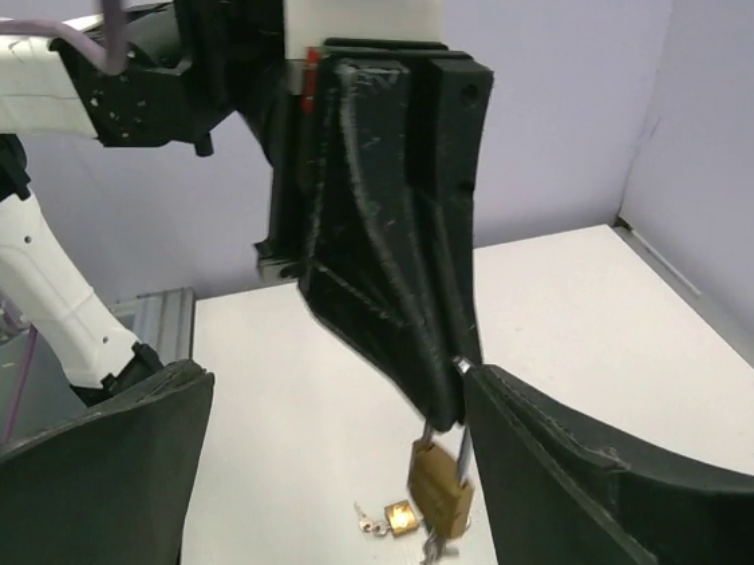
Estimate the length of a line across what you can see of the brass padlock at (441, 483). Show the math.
Real size ≈ 3.5 cm
Edge pixels: (441, 447), (441, 537)
Apparent size = 537 - 447 = 90 px
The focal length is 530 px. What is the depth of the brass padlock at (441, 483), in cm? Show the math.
Depth = focal length × real size / apparent size = 530 × 3.5 / 90 = 20.6 cm
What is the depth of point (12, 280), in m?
0.448
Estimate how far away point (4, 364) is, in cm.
76.5
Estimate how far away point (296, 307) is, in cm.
80.3
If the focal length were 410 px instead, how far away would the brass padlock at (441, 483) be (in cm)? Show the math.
Depth = focal length × real size / apparent size = 410 × 3.5 / 90 = 15.9 cm
